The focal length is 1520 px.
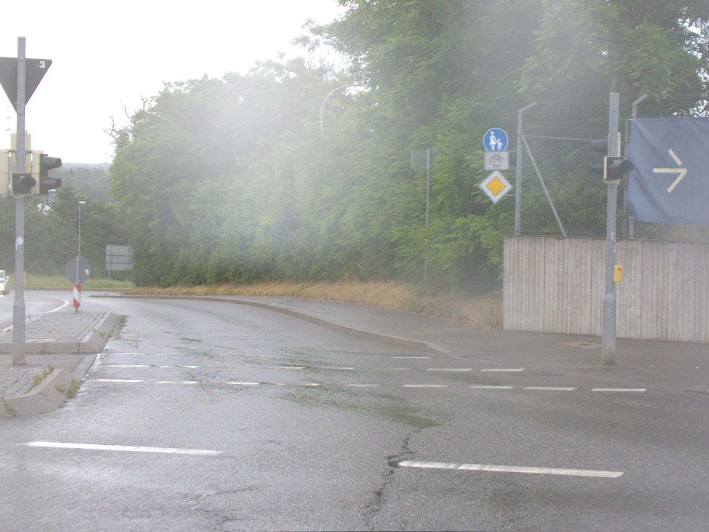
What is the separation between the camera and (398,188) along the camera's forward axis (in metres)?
41.7

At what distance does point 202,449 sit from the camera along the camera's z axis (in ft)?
37.9

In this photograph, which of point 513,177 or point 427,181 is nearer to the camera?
point 513,177

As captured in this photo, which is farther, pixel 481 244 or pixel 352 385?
pixel 481 244

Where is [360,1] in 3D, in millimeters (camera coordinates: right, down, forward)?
(162, -6778, 39224)

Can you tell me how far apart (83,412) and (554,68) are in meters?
13.3

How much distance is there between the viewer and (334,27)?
1726 inches

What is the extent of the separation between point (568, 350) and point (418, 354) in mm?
2075

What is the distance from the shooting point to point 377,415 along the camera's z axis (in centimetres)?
1359

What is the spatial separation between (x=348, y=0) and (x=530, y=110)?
17036 millimetres

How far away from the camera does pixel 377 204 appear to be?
44.5 m

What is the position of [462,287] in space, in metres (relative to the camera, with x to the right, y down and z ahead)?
(2.35, 0.46, 33.13)

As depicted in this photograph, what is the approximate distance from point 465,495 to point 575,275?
1407cm

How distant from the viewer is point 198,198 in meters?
78.8

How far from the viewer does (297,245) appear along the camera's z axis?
56.8 m

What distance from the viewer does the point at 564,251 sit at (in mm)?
23275

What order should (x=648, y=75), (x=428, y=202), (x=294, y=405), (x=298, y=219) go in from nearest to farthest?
(x=294, y=405)
(x=648, y=75)
(x=428, y=202)
(x=298, y=219)

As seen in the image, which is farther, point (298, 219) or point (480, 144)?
point (298, 219)

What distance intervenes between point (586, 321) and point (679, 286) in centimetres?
196

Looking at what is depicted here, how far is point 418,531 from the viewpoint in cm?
809

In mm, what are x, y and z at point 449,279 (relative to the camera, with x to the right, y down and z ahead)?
(2111, 287, 33840)

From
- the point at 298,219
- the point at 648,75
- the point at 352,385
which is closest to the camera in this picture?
the point at 352,385

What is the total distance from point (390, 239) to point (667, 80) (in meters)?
18.8
